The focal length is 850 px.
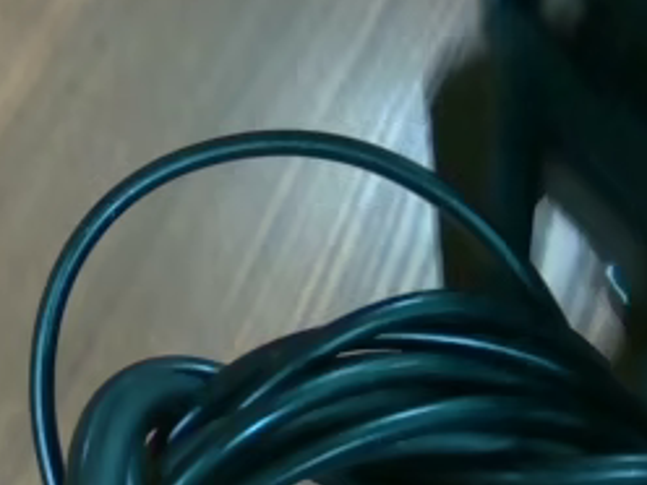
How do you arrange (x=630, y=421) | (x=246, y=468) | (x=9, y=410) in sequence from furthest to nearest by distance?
1. (x=9, y=410)
2. (x=630, y=421)
3. (x=246, y=468)

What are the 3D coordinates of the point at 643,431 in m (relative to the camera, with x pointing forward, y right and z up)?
(0.126, 0.043, -0.026)

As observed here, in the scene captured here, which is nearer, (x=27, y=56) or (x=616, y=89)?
(x=616, y=89)

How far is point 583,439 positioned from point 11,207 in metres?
0.27

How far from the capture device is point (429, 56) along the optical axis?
15.45 inches

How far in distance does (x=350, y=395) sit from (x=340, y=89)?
284mm

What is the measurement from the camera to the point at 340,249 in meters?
0.34

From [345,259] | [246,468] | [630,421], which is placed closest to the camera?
[246,468]

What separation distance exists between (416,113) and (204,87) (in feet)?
0.29

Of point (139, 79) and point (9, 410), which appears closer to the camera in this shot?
point (9, 410)

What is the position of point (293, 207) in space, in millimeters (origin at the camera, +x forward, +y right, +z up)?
(350, -13, 14)

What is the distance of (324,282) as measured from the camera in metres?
0.34

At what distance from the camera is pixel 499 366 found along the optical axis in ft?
0.38

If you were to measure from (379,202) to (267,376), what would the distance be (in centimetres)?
25.7

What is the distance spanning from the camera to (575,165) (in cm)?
14.4

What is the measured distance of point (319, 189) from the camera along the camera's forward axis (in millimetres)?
355

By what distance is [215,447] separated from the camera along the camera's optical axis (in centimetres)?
9.7

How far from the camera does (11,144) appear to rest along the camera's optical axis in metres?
0.34

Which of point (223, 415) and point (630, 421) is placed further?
point (630, 421)

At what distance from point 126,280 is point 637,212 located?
21.9 cm

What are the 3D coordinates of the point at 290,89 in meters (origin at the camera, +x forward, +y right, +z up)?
(0.374, -0.015, 0.065)

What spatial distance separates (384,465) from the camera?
10.9cm

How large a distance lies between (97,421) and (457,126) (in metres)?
0.08
